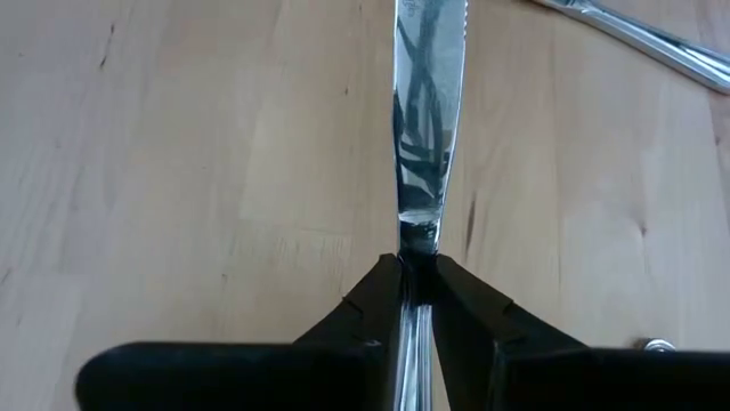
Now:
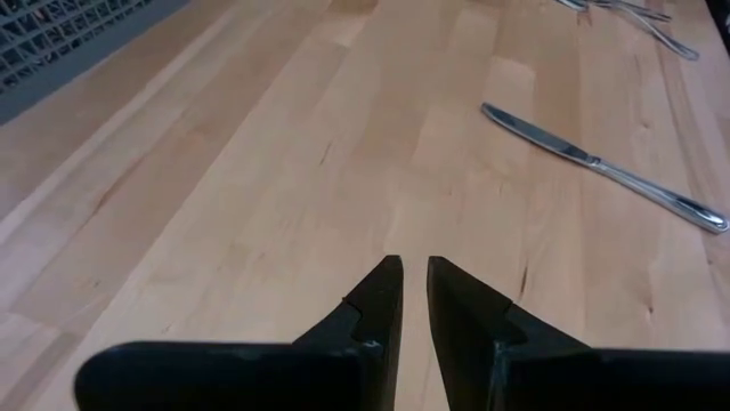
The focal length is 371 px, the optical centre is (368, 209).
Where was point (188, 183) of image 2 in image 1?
out of view
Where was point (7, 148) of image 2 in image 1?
out of view
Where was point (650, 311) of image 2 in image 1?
[643, 232]
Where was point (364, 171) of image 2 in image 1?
[187, 72]
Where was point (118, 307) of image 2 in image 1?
out of view
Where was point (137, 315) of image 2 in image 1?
out of view
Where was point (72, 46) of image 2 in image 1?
out of view
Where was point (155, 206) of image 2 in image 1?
out of view
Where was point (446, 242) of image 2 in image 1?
[344, 182]
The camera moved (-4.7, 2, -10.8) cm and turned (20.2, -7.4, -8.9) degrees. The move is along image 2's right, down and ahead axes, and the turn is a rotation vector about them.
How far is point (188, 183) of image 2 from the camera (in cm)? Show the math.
Same point in image 1: out of view, so can't triangulate
Estimated depth ≈ 26.1 cm
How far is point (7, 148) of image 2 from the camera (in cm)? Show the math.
Same point in image 1: out of view, so can't triangulate
Estimated depth ≈ 26.0 cm
